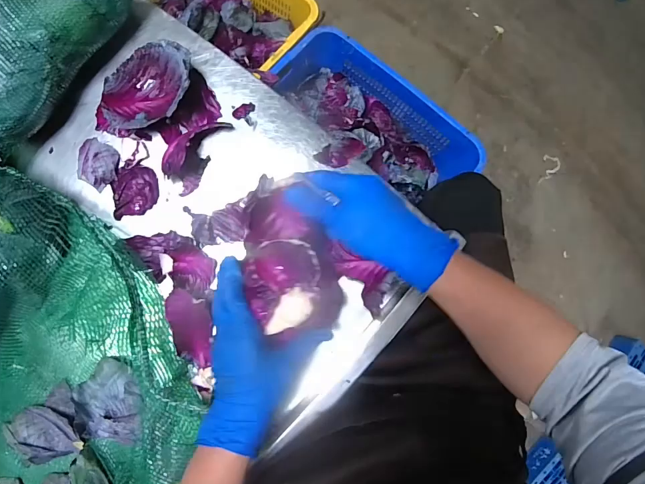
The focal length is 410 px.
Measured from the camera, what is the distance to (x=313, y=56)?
1.167 metres

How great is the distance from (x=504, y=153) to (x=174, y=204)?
1.358 m

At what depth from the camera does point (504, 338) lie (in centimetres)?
29.2

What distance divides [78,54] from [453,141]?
99.6 centimetres

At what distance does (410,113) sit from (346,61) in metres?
0.248

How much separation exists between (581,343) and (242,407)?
0.287 meters

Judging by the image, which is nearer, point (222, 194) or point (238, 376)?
point (238, 376)

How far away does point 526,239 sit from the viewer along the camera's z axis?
1.453 meters

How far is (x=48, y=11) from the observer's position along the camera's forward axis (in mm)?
367

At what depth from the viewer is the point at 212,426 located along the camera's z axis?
332 mm

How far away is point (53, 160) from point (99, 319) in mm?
234

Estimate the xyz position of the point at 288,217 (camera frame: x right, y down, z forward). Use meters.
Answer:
(-0.033, -0.024, 0.401)

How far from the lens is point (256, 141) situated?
49.4 cm

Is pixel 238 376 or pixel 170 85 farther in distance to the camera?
pixel 170 85

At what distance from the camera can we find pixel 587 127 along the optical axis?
1.566 meters

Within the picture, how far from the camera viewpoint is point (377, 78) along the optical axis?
112.4 cm

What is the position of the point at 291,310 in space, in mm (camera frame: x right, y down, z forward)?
(-28, 62, 369)

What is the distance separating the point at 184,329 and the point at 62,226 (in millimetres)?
186

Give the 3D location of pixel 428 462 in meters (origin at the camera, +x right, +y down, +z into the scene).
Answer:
(0.099, 0.204, 0.333)

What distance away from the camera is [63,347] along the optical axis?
0.437 meters
